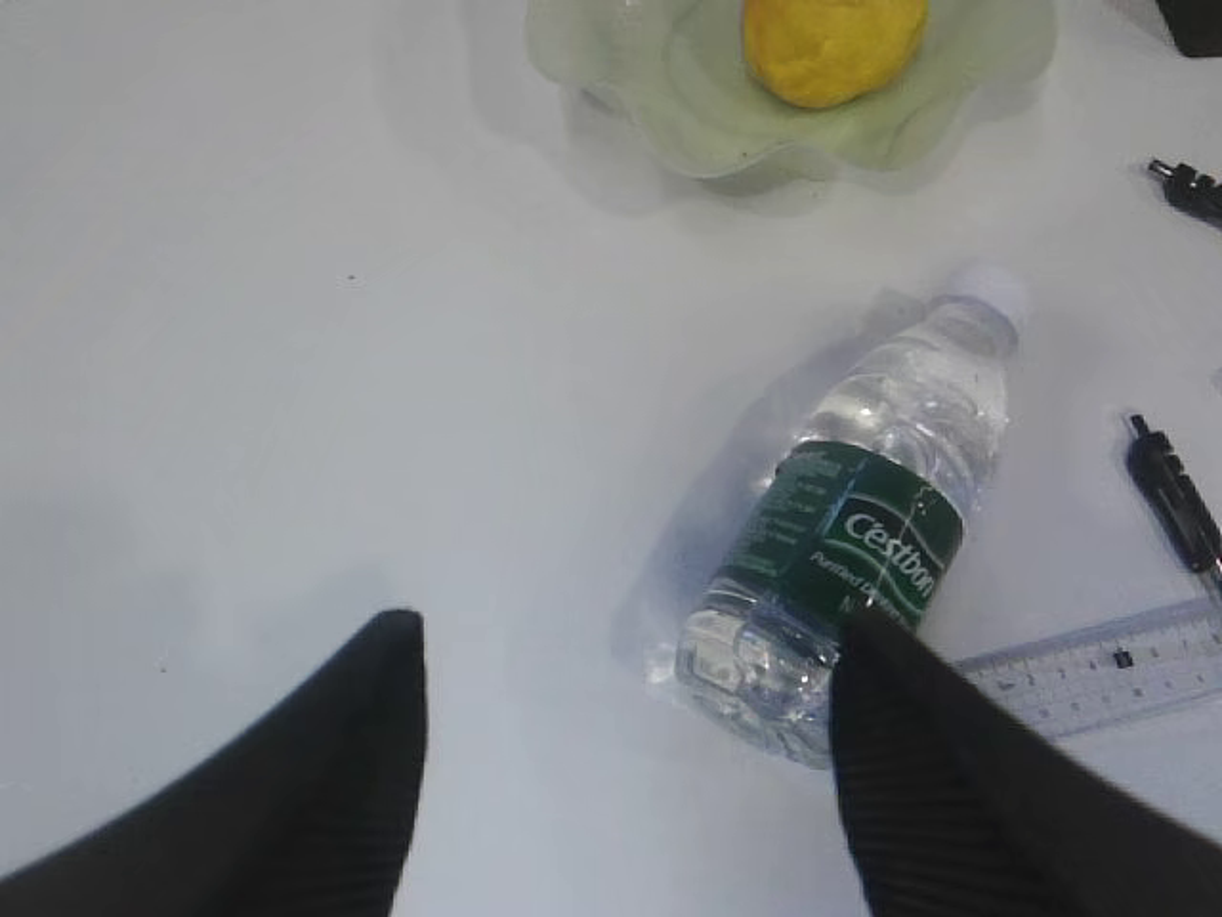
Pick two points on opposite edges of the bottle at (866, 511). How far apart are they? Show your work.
Actual size: about 18.0 cm
Endpoints: (736, 732), (1008, 274)
Apparent size = sqrt((1008 - 736)^2 + (732 - 274)^2) = 533 px
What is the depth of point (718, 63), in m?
0.423
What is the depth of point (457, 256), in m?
0.388
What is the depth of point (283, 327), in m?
0.376
